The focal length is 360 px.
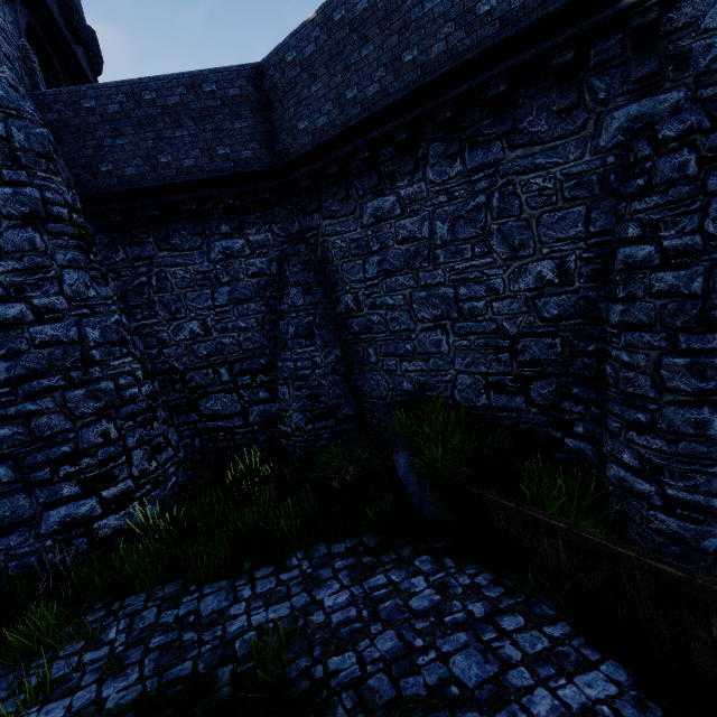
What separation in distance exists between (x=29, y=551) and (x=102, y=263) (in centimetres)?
632

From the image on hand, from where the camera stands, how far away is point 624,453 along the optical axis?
5570mm

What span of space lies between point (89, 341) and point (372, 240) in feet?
22.1

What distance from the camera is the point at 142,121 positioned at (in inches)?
362

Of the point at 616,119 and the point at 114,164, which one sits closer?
the point at 616,119

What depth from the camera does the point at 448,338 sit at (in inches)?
329

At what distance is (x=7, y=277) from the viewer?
695 centimetres

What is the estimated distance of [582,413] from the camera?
6.65 meters

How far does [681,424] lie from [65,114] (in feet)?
46.9

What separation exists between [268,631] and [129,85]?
1228cm

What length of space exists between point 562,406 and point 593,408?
0.62 metres

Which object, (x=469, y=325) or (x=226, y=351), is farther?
(x=226, y=351)

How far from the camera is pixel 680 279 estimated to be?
4.93 m

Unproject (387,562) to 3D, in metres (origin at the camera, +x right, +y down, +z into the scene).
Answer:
(0.46, 3.33, 5.83)

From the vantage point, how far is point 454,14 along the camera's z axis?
20.4ft

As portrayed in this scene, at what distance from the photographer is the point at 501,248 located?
7.16 metres

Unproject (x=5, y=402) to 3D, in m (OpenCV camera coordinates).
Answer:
(-6.83, 0.86, 6.93)

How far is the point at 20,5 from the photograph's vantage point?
10039mm

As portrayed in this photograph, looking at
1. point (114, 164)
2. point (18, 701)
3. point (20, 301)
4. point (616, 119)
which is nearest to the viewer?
point (18, 701)

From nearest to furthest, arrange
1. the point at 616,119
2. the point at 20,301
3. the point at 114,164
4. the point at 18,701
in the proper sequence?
1. the point at 18,701
2. the point at 616,119
3. the point at 20,301
4. the point at 114,164

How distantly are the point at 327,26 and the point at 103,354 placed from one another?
8632mm

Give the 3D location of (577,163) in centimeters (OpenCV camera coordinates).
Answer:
(371, -331, 607)

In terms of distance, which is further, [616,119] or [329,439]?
[329,439]
